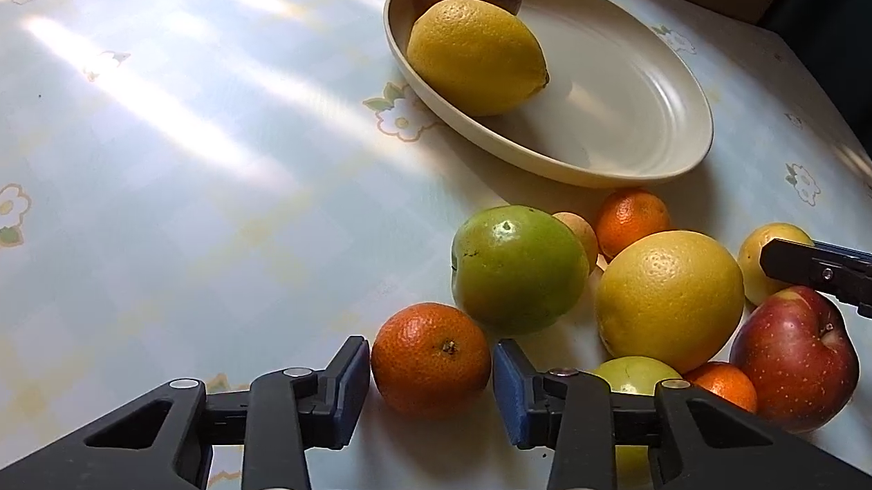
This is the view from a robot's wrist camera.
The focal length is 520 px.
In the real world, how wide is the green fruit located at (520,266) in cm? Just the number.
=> 4.6
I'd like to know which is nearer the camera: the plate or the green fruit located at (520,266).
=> green fruit
